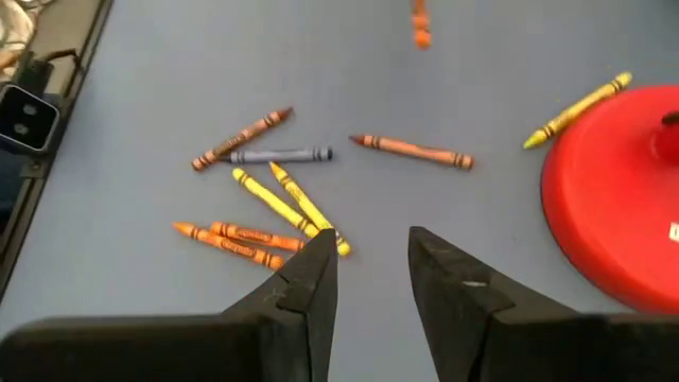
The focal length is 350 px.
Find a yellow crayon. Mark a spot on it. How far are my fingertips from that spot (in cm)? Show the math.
Where the fingertips would meet: pixel (372, 250), depth: about 10.9 cm
Yellow crayon: pixel (578, 106), depth: about 23.9 cm
Forward = object depth - fingertip depth = 23.9 - 10.9 = 13.0 cm
Right of the fingertips: about 15.7 cm
Down from the fingertips: about -7.8 cm
Distance = sqrt(forward^2 + right^2 + down^2) = sqrt(13.0^2 + 15.7^2 + (-7.8)^2) = 21.8 cm
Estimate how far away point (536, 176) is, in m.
0.235
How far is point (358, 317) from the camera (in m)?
0.222
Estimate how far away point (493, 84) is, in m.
0.263
